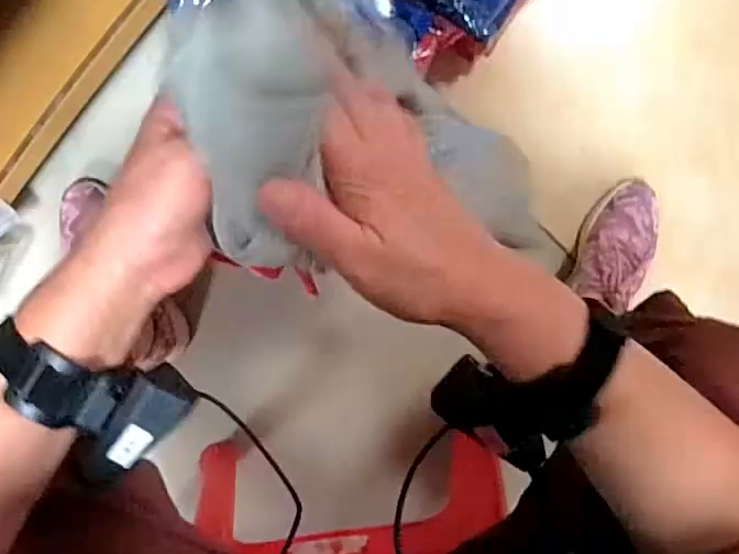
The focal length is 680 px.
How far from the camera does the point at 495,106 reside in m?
0.807

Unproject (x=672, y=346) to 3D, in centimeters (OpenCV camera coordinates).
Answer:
(21.9, 4.9, 44.8)

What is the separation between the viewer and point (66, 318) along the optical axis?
0.944 ft

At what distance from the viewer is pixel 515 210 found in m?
0.445

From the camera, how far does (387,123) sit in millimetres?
330

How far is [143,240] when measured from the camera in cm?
29.0

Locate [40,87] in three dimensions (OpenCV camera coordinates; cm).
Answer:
(-38.5, -22.9, 71.6)

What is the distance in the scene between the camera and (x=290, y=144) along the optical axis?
26.4 centimetres

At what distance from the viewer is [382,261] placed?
0.292m

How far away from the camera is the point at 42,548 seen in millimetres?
420

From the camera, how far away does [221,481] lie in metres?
0.774

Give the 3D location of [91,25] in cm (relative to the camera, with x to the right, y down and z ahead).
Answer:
(-31.9, -30.1, 71.2)
